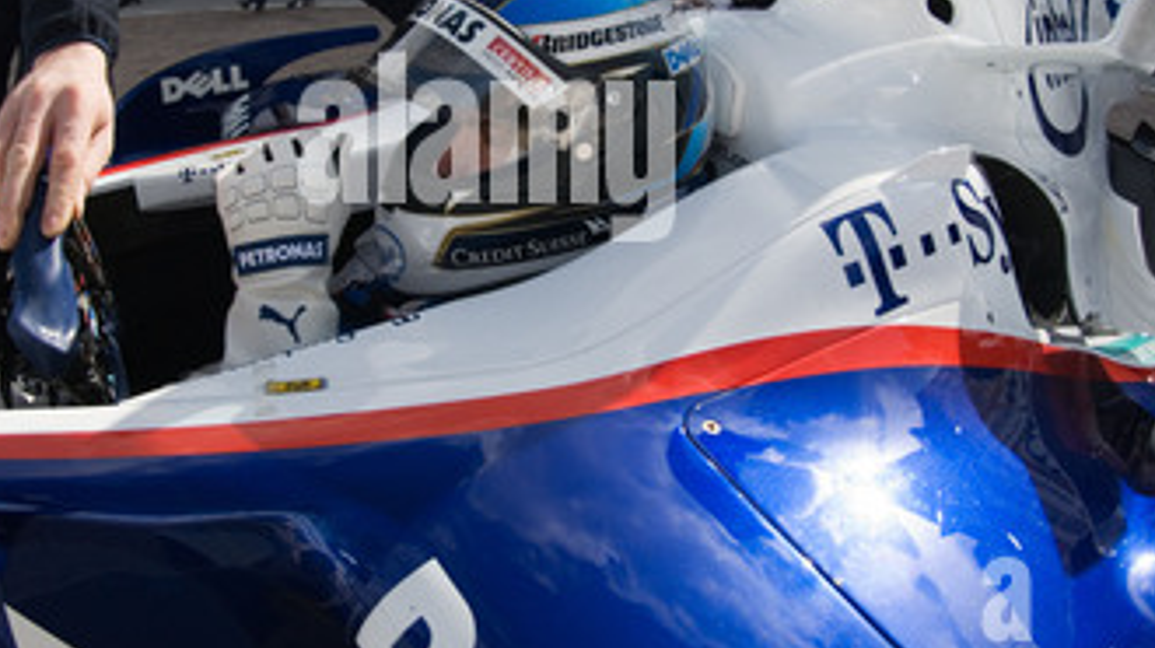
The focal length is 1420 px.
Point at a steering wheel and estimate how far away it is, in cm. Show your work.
Pixel: (57, 320)
Edges: (40, 187), (71, 404)
Size in the image = sqrt((71 - 40)^2 + (404 - 187)^2) = 219 px
Real size ≈ 15.7 cm
Depth = focal length * real size / size in the image = 1420 * 15.7 / 219 = 101.8 cm
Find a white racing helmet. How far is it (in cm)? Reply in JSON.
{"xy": [537, 120], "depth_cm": 114.4}
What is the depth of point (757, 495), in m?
0.943
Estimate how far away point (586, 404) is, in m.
0.970
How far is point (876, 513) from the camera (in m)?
0.956
